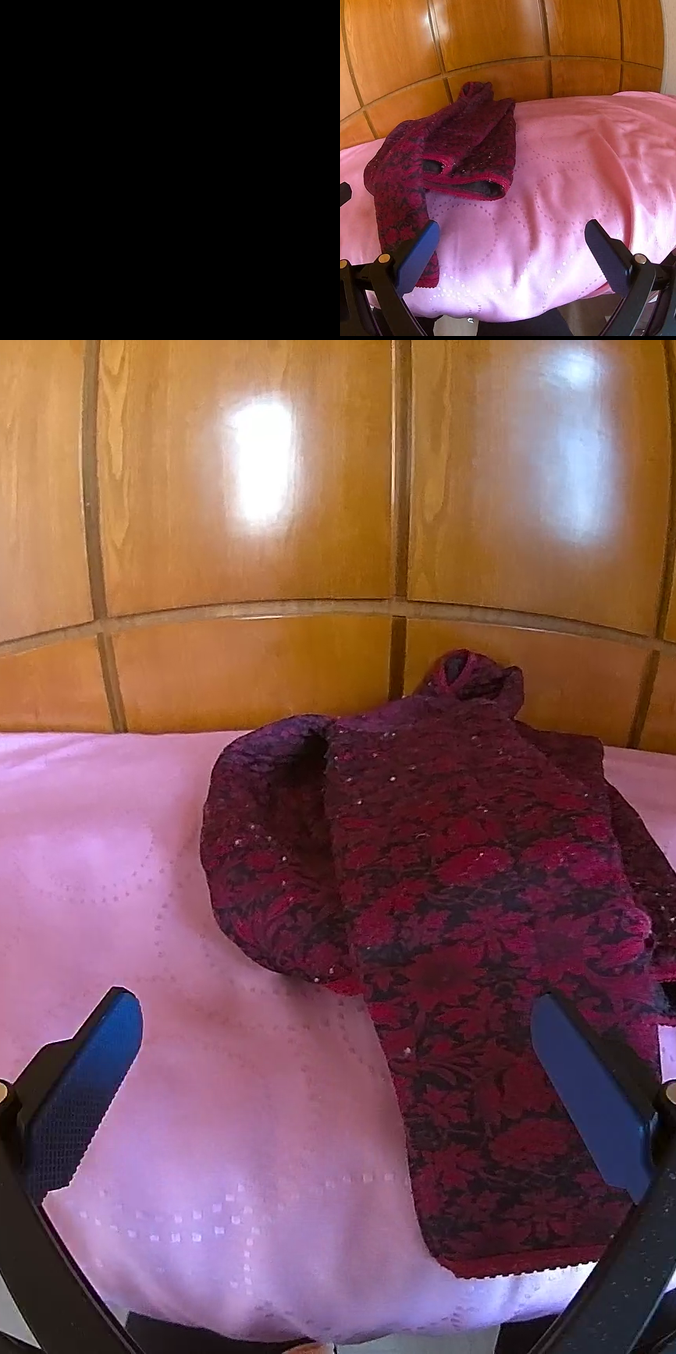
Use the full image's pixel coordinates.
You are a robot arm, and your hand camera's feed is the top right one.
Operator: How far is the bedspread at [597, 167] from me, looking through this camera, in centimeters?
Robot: The bedspread at [597, 167] has a depth from the camera of 25.5 centimeters.
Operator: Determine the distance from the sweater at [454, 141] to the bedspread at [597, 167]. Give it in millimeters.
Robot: Taking depth into account, the sweater at [454, 141] and the bedspread at [597, 167] are 235 millimeters apart.
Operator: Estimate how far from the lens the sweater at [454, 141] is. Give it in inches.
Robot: The camera is separated from the sweater at [454, 141] by 10.8 inches.
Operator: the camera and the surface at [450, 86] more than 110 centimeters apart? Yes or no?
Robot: no
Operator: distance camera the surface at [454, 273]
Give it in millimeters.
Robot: In camera coordinates, the surface at [454, 273] has a depth of 170 millimeters.
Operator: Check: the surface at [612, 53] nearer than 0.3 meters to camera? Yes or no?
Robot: no
